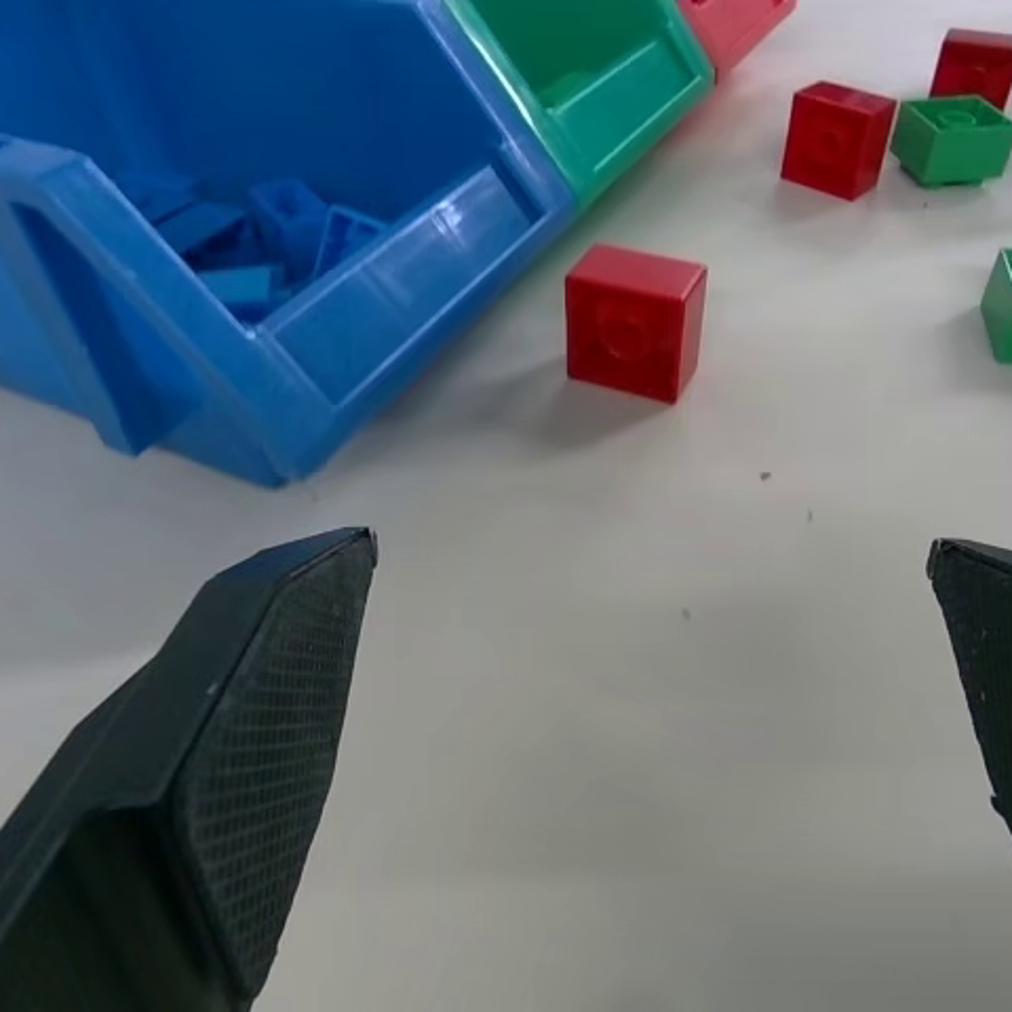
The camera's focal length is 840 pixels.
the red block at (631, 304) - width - 3.4 centimeters
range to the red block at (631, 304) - 20.4 centimeters
